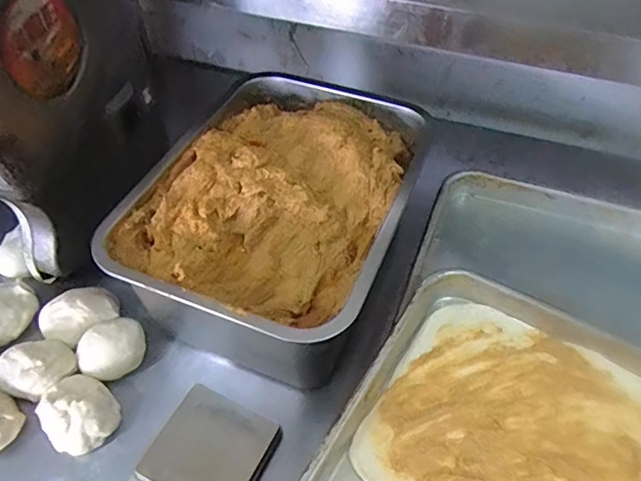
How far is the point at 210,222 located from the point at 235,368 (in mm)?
171

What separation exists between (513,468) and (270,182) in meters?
0.34

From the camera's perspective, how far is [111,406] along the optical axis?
0.52 m

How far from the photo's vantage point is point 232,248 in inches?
21.00

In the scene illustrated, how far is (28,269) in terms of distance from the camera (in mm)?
613

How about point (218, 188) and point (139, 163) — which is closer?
point (218, 188)

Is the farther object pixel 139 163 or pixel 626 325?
pixel 139 163

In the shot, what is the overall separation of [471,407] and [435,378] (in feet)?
0.11

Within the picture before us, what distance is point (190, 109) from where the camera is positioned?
1012 mm

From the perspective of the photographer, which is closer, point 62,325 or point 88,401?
point 88,401

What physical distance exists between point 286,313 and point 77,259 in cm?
27.7

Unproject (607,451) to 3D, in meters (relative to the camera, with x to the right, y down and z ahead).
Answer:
(0.212, 0.156, 0.379)

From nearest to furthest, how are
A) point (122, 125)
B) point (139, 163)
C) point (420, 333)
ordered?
point (420, 333)
point (122, 125)
point (139, 163)

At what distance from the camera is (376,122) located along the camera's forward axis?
62.5cm

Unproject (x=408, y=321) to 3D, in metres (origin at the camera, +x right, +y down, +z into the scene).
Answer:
(0.072, 0.067, 0.425)

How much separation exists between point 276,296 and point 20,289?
1.017 ft

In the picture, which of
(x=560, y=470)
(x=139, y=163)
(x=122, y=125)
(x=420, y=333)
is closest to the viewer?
(x=560, y=470)

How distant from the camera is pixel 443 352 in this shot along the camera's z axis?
431mm

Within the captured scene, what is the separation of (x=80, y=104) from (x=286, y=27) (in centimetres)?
44.3

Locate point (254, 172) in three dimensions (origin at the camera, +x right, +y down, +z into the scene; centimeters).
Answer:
(-6.9, -7.2, 53.9)

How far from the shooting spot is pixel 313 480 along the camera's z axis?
0.35 m

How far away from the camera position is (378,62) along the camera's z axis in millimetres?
878

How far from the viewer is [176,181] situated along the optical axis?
553mm
